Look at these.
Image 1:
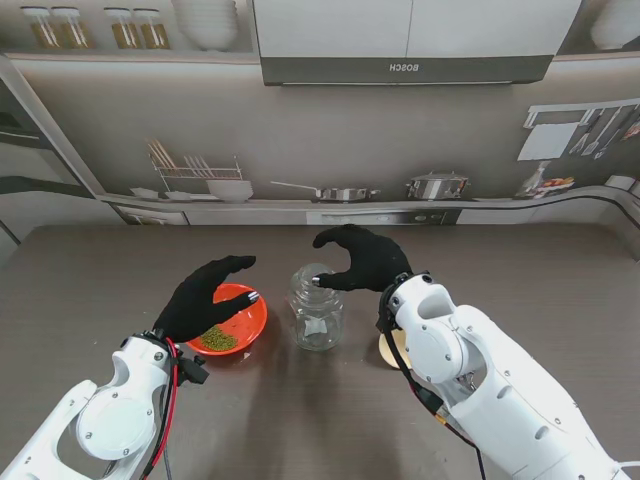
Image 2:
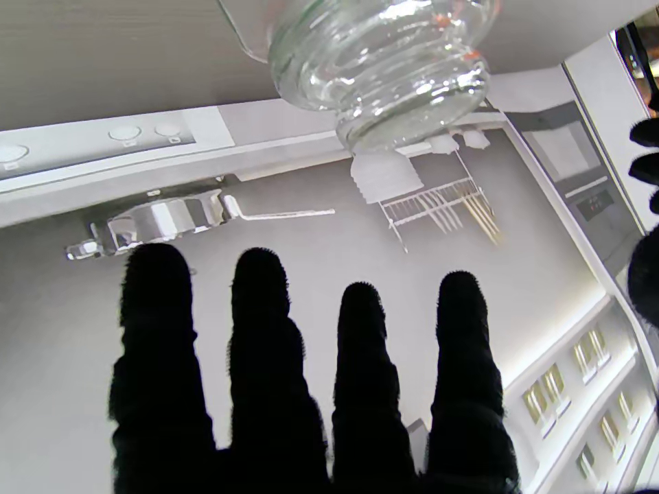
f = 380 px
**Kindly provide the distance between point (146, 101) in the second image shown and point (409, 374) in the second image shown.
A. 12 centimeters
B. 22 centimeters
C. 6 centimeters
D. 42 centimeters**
D. 42 centimeters

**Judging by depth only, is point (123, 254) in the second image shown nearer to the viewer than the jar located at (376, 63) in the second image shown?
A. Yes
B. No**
B. No

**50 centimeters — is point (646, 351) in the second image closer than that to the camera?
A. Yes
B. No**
B. No

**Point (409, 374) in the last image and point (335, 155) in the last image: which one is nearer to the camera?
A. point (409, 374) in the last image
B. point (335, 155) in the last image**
A. point (409, 374) in the last image

